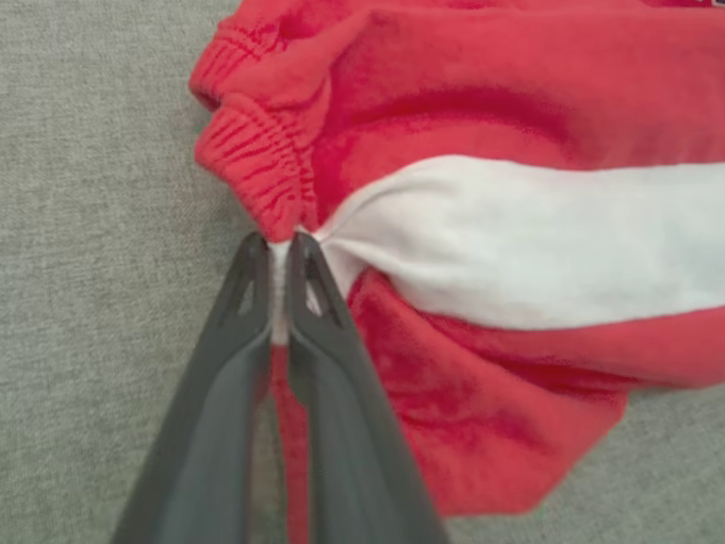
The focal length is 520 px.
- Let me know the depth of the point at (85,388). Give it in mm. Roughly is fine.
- 102 mm
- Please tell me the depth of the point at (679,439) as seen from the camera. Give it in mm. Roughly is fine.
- 158 mm
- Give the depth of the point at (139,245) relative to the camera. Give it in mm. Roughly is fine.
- 118 mm
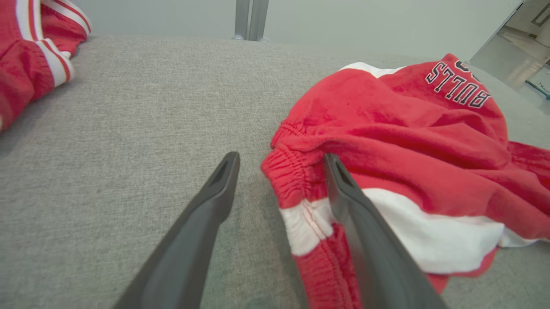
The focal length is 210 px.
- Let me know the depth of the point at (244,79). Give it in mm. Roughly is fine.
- 210 mm
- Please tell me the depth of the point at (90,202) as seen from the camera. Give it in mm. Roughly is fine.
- 110 mm
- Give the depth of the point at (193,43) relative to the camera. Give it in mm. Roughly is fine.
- 252 mm
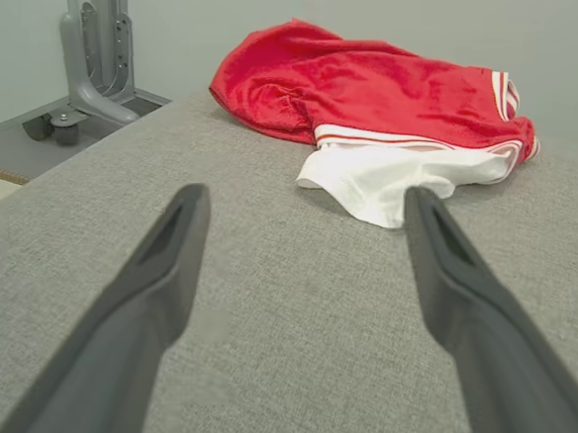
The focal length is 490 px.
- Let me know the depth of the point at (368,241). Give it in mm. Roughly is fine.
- 298 mm
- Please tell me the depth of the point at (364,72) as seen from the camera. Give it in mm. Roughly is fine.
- 435 mm
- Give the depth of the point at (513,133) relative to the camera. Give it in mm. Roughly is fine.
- 357 mm
